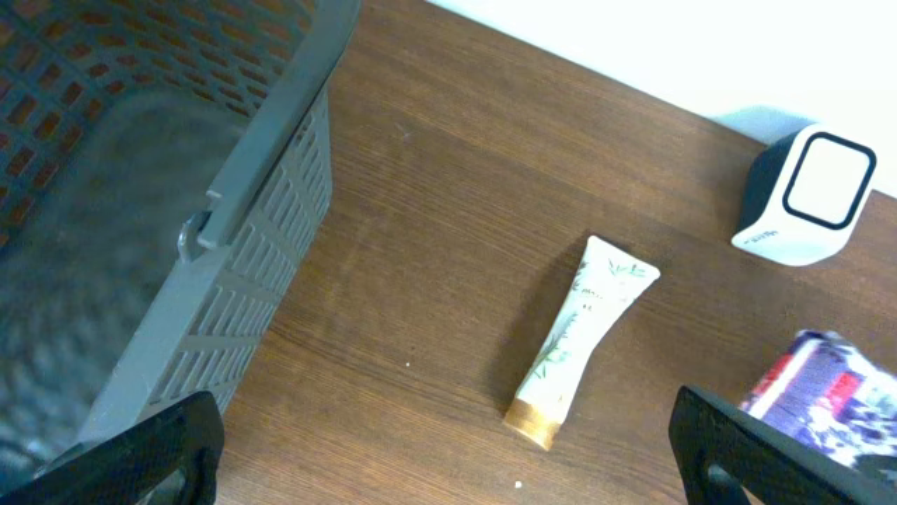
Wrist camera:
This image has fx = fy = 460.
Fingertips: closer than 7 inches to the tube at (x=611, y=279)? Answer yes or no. No
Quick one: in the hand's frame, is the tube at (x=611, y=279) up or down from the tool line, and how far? 5.9 inches down
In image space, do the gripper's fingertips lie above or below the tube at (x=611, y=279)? Below
